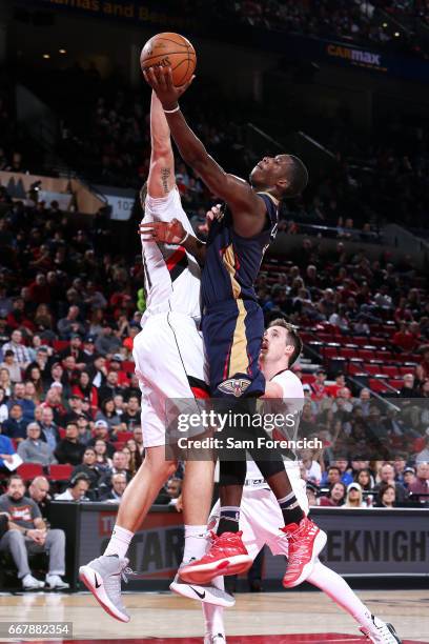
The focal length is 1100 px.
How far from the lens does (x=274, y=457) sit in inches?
233

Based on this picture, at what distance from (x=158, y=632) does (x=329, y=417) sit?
8.43 meters

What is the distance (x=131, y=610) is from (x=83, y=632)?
7.91 feet

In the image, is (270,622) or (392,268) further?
(392,268)

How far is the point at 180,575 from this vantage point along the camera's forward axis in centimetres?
551

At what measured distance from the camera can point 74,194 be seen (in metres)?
24.4

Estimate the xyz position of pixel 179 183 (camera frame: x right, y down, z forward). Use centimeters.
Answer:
(-74, -289, 2303)

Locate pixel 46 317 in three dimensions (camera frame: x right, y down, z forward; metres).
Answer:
(-2.54, -0.07, 16.72)

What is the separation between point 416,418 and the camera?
56.4 feet

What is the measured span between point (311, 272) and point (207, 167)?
60.7ft

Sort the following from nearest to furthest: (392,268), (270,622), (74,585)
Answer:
(270,622) → (74,585) → (392,268)

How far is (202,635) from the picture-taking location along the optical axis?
7.61 metres

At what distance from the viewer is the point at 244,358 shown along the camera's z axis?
5703mm

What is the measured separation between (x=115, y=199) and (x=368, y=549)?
1347 centimetres

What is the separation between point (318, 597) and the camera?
12562mm

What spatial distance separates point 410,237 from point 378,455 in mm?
14329

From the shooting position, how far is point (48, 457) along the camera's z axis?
1317 centimetres

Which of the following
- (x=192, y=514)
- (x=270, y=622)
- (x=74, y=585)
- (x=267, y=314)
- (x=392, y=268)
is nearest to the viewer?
(x=192, y=514)

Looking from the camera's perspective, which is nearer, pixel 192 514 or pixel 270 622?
pixel 192 514

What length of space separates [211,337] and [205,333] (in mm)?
71

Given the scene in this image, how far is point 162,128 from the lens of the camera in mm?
5988

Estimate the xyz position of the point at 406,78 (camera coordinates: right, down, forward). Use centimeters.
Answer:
(522, -662, 3000)

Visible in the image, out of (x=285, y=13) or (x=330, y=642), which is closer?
(x=330, y=642)
